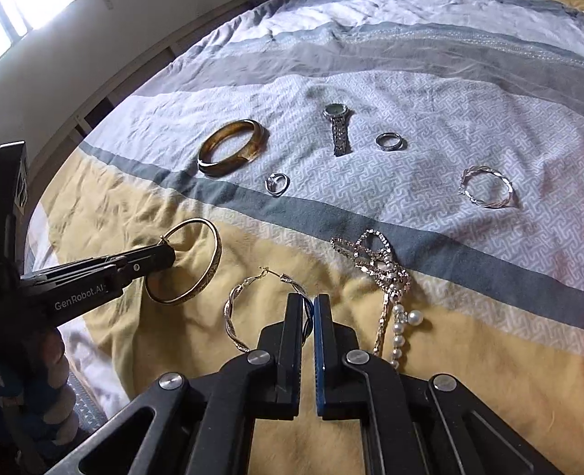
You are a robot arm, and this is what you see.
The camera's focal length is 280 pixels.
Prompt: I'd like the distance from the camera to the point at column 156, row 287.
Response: 200mm.

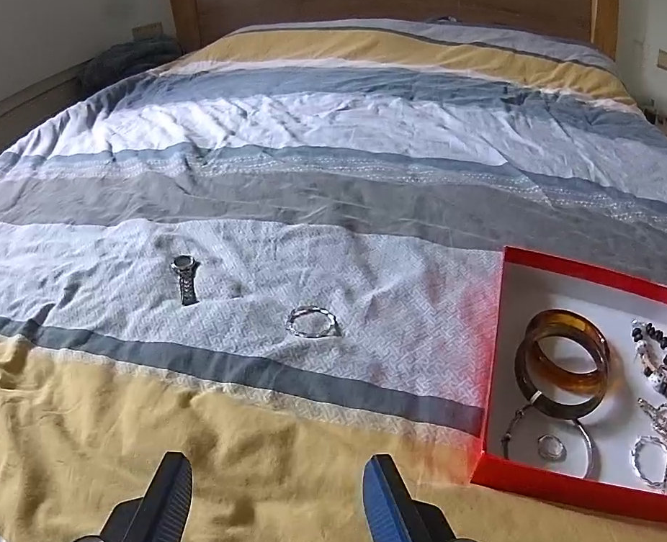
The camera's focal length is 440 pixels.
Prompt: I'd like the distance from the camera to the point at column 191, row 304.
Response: 377mm.

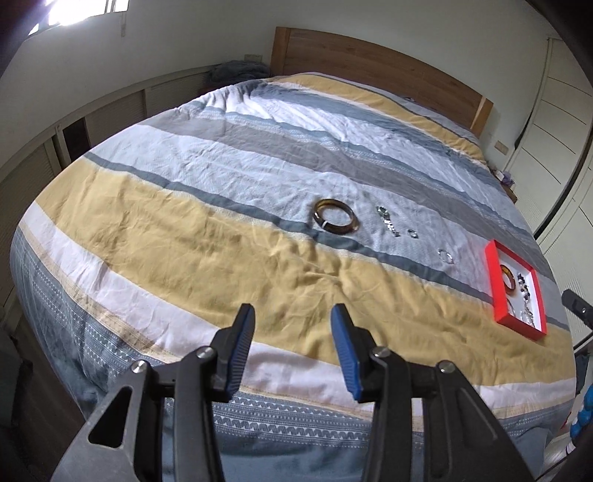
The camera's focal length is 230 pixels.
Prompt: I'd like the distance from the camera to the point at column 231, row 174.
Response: 402mm.

